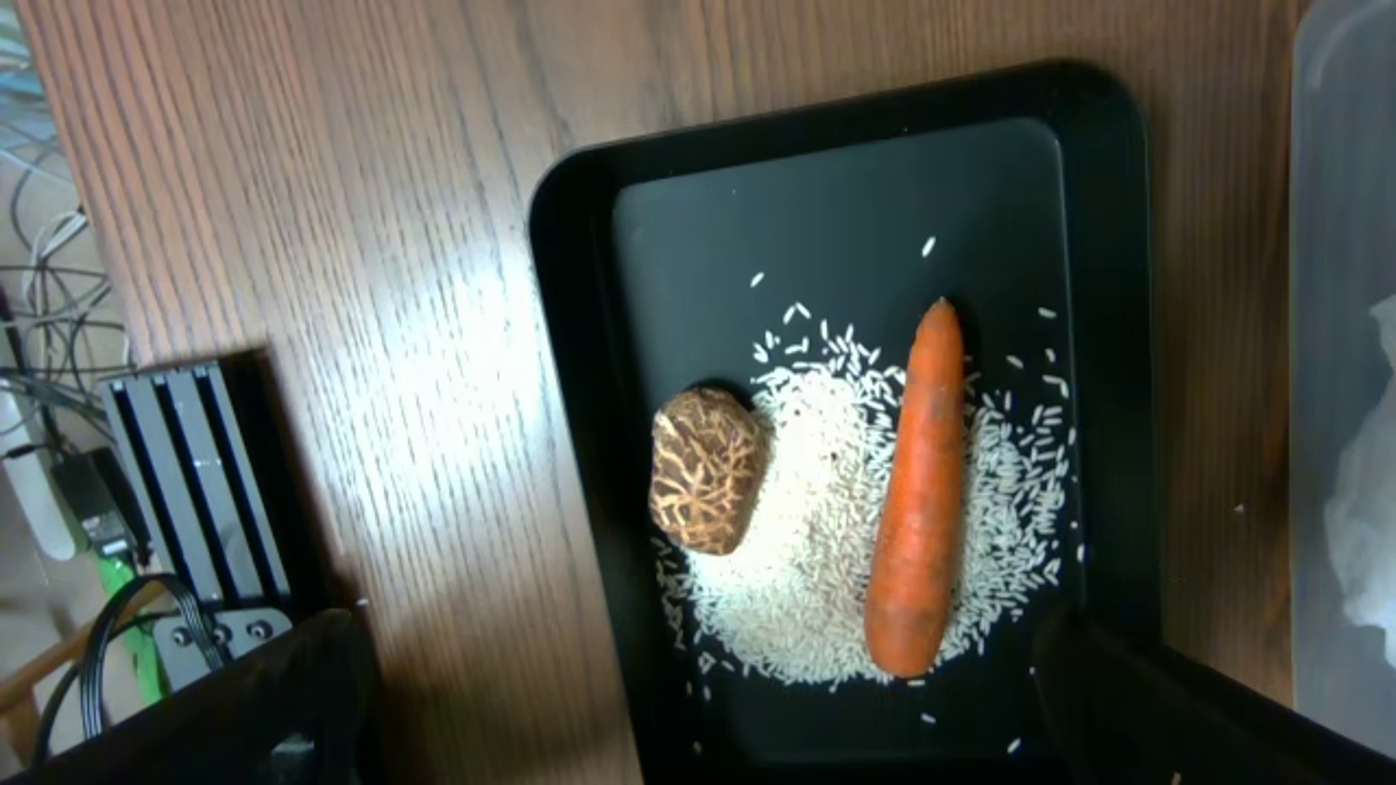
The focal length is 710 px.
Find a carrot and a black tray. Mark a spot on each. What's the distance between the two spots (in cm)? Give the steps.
Carrot: pixel (919, 533), depth ≈ 25.0 cm
Black tray: pixel (991, 162), depth ≈ 23.9 cm
Difference across the image ≈ 12.9 cm
Depth difference = 25.0 - 23.9 = 1.1 cm
Straight-line distance = sqrt(difference across the image^2 + depth difference^2) = sqrt(12.9^2 + 1.1^2) = 12.9 cm
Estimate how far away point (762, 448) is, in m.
0.264
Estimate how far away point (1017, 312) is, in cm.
24.9
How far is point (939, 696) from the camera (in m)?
0.289
